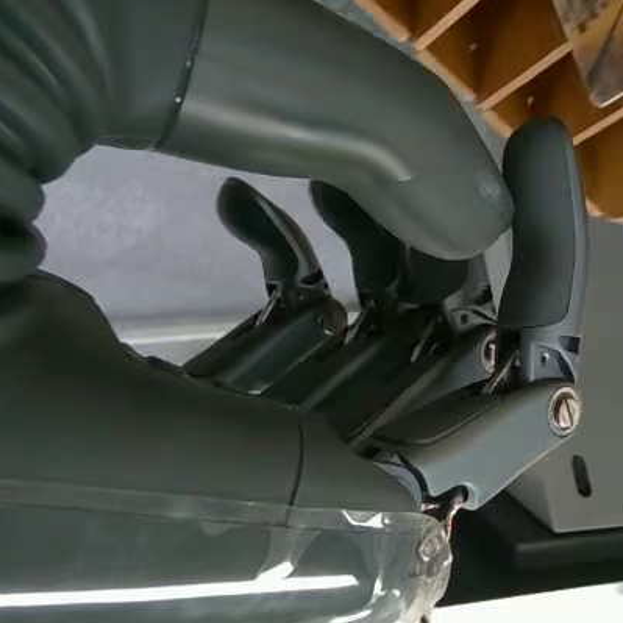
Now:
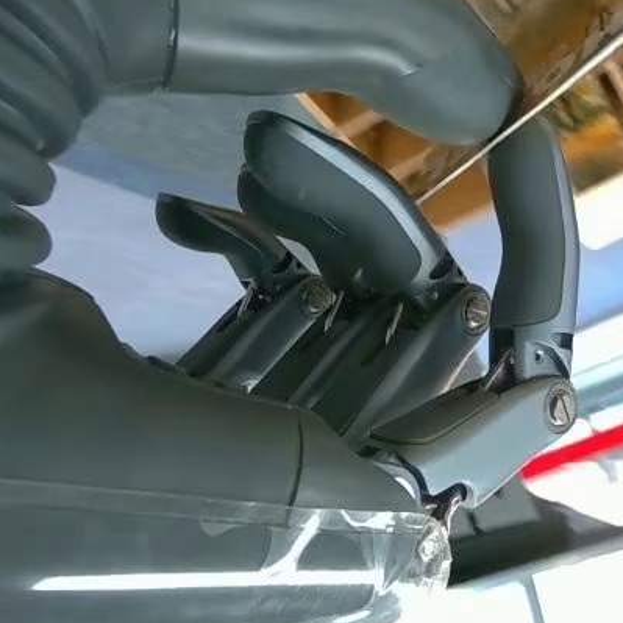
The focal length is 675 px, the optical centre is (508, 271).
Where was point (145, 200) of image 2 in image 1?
hidden
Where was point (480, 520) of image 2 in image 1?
out of view
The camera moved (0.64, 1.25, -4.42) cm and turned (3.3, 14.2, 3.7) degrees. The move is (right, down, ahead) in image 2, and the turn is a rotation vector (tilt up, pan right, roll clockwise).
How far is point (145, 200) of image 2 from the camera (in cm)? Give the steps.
Match in image 1: hidden, so can't triangulate
Estimated depth ≈ 158.0 cm
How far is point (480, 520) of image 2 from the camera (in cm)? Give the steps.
Match in image 1: out of view, so can't triangulate
Estimated depth ≈ 77.3 cm
